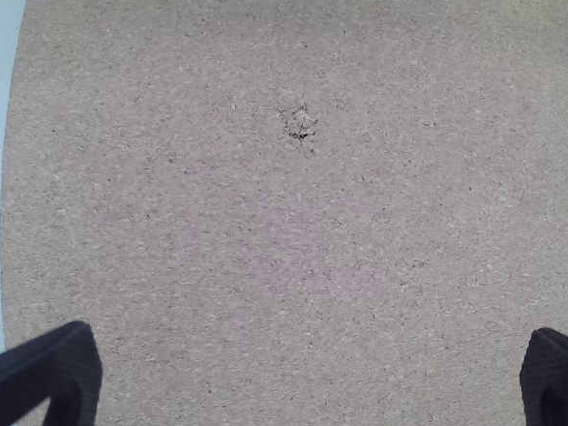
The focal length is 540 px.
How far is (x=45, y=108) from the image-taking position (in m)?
0.187

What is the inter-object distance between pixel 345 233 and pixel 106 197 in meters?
0.090

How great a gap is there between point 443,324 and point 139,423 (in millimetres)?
125

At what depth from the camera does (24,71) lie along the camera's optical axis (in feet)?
0.614

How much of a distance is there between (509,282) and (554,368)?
131mm

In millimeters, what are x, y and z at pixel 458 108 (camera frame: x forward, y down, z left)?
(206, -43, -71)

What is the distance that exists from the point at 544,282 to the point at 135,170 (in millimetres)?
173

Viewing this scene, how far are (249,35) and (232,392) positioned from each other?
0.136 metres

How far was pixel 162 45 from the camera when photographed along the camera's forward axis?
194 mm

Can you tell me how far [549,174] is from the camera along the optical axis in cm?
21.0

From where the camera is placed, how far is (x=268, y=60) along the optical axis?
0.198 metres

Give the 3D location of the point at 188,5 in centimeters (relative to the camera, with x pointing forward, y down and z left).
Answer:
(19.6, -8.3, 3.9)

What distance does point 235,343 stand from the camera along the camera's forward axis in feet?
0.622

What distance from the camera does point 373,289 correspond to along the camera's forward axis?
19.7cm

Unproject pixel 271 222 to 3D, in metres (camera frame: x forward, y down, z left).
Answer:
(0.194, 0.003, 0.005)

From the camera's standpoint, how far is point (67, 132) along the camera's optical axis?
7.39 inches

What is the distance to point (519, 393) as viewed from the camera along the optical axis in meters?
0.201

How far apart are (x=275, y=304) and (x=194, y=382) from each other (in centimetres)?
4.2
